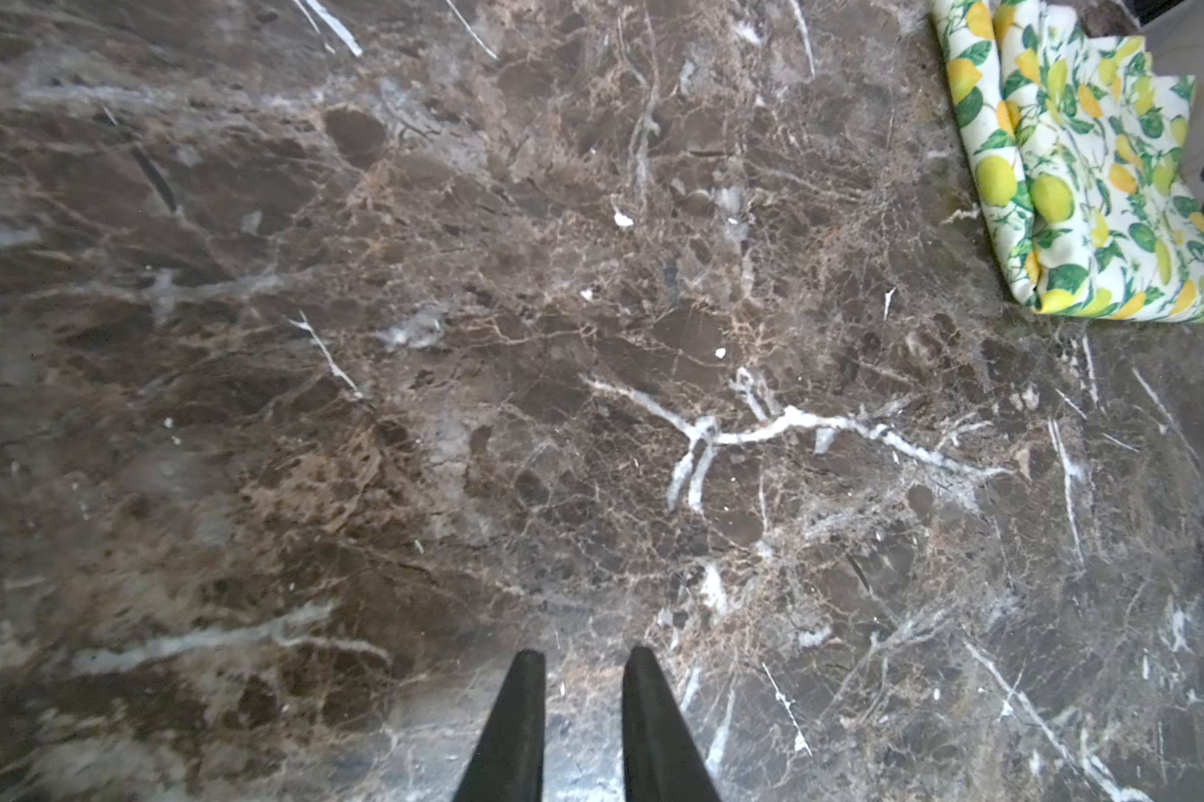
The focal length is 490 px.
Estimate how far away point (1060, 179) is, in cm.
24.9
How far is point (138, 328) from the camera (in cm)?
11.3
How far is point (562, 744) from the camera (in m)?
0.135
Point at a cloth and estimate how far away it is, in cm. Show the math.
Position in the image: (1123, 228)
Endpoints: (1056, 6), (1108, 317)
Span in the image = √((1108 - 1056)² + (317 - 6)²) = 315 px
Physical span ≈ 16.6 cm
Depth = focal length × physical span / span in the image = 490 × 16.6 / 315 = 25.8 cm
